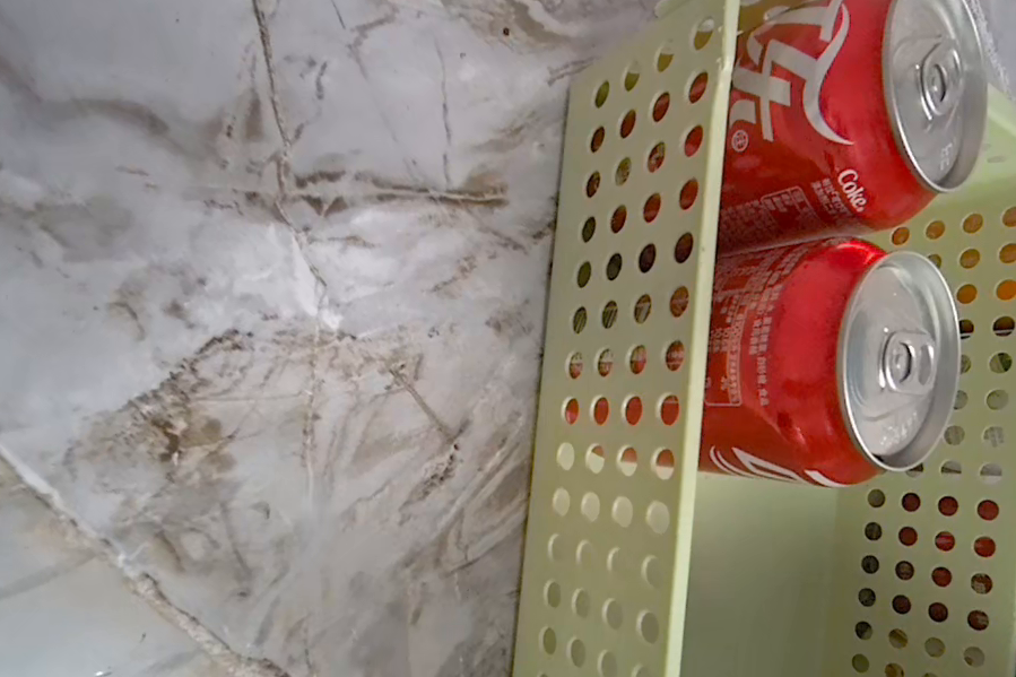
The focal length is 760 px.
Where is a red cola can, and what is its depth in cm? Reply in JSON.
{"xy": [856, 131], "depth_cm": 20.3}
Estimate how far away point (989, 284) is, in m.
0.326
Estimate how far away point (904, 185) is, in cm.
21.1
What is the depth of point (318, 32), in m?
0.233
